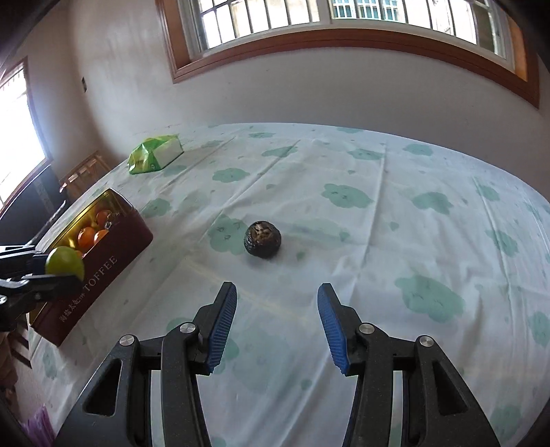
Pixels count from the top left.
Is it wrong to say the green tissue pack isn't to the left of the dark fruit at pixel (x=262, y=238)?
yes

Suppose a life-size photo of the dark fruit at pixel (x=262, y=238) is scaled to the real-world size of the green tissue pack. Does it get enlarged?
yes

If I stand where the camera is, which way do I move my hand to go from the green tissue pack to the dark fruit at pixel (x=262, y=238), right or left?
right

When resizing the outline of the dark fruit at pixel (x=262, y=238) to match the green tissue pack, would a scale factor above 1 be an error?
no

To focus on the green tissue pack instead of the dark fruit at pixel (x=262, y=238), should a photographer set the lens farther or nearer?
farther

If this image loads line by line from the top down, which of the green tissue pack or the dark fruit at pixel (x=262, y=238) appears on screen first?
the green tissue pack

